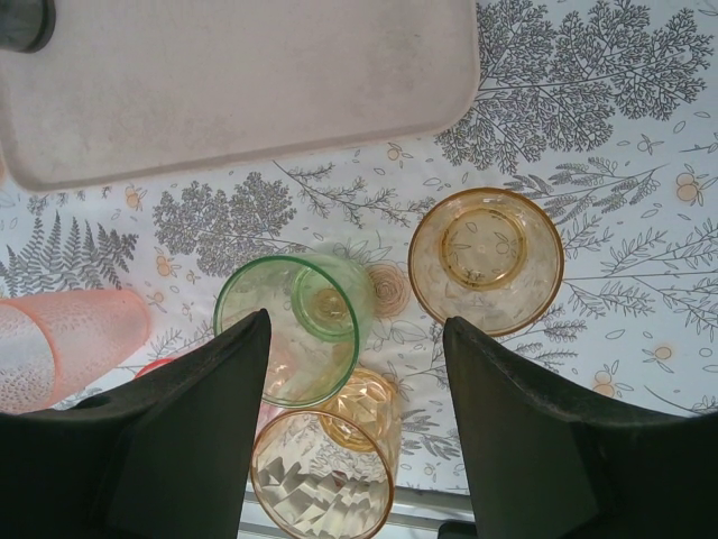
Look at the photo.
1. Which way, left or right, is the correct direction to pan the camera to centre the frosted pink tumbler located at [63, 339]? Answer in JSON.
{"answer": "left"}
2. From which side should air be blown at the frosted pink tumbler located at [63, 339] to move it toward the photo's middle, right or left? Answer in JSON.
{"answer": "left"}
